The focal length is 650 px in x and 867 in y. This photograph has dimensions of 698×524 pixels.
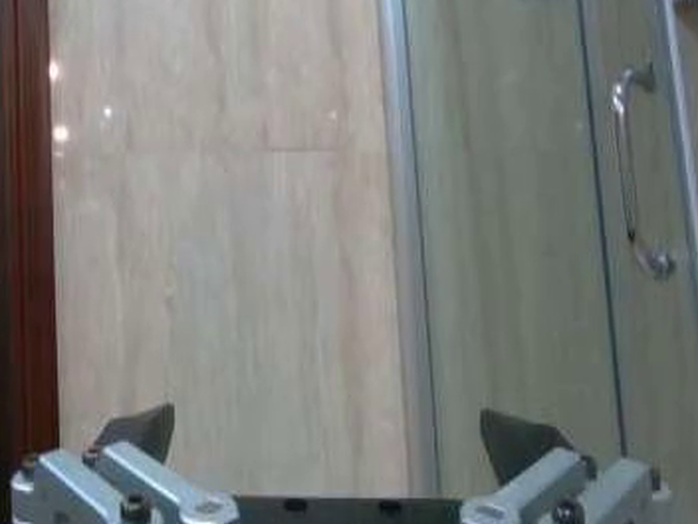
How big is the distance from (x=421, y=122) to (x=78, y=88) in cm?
50.0

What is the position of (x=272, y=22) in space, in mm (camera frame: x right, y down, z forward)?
(-118, -273, 962)

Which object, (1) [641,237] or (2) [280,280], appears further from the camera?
(2) [280,280]

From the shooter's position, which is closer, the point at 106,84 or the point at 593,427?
the point at 593,427

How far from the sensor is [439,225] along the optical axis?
3.178 ft

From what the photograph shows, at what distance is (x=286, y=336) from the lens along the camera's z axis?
3.075ft

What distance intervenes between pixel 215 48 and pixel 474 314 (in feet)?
1.528

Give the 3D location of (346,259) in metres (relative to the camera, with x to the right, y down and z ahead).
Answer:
(-0.007, -0.005, 0.981)

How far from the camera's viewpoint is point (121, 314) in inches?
33.44

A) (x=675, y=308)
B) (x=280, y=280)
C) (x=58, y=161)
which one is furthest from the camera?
(x=280, y=280)

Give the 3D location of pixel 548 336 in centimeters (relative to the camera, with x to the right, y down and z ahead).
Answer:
(22.4, 6.2, 76.0)

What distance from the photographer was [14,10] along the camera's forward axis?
0.810 meters

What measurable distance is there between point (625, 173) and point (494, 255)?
24.3 cm

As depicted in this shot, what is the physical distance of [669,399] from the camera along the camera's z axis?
2.086 feet

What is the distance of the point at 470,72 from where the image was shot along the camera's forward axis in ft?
2.996

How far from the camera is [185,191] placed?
0.894m

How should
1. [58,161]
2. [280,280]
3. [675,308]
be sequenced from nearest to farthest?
[675,308] → [58,161] → [280,280]

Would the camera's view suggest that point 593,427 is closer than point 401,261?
Yes

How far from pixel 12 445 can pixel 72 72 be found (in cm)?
37.5

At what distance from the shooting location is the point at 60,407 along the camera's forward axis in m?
0.812

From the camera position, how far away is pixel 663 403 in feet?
2.094

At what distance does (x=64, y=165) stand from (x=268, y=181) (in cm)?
28.4

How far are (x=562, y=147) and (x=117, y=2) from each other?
60.7 cm
